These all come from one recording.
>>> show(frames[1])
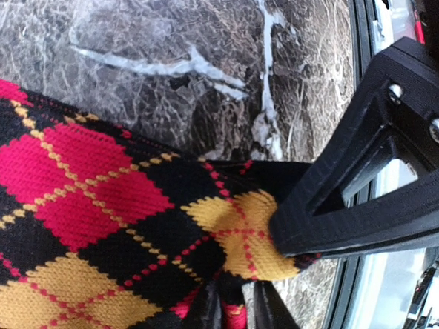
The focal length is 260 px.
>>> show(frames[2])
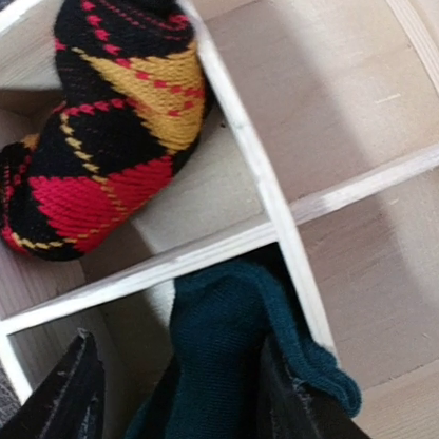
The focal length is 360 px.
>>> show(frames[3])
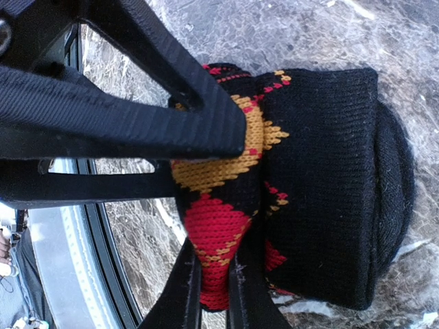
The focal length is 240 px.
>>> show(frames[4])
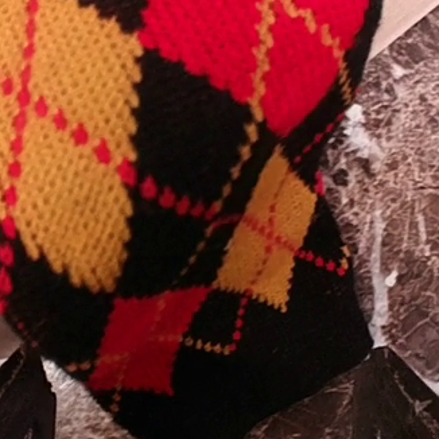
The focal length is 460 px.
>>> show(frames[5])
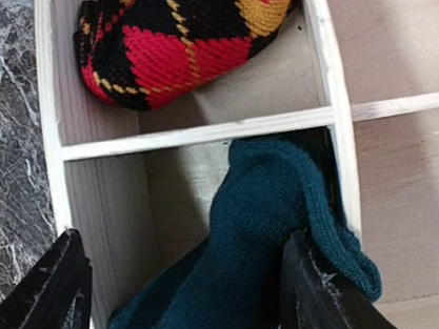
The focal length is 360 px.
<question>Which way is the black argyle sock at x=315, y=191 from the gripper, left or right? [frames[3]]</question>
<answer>To line up with the black argyle sock at x=315, y=191, the gripper must shift right.</answer>
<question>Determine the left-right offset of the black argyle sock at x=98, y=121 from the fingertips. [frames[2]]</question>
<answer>To line the gripper up with the black argyle sock at x=98, y=121, it needs to move 0.8 inches left.</answer>
